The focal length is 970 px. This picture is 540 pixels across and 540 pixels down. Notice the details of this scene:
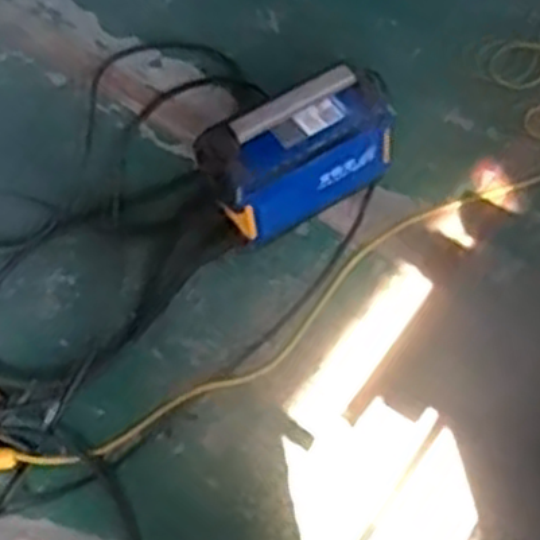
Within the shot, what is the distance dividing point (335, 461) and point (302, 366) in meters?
0.16

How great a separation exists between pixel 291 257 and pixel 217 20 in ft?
1.97

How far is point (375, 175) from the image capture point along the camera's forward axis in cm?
174.5

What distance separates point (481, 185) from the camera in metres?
1.75

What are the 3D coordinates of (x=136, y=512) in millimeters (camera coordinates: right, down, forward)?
(-204, 371, 1520)

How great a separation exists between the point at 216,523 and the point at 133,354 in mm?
320

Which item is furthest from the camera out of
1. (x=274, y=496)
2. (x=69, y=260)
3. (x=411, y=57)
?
(x=411, y=57)

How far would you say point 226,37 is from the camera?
2004mm

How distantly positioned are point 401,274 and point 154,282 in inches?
17.13

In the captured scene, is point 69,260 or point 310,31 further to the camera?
point 310,31

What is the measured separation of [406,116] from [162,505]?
0.90 meters

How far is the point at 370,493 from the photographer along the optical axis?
59.52 inches

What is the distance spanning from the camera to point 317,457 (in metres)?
1.54

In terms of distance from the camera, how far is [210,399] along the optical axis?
1601mm

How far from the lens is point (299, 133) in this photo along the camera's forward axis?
159.1cm

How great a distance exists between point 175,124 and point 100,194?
0.658 ft

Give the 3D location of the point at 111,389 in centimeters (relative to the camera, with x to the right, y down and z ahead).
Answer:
(-26.0, 19.6, 161.9)

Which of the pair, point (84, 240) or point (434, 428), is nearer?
point (434, 428)

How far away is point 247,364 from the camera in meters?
1.63

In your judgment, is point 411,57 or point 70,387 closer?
point 70,387

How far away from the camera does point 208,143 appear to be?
1611 millimetres

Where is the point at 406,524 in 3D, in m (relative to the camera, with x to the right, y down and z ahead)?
(0.204, 0.379, 1.470)

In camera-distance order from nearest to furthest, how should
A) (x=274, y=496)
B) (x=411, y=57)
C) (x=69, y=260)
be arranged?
1. (x=274, y=496)
2. (x=69, y=260)
3. (x=411, y=57)
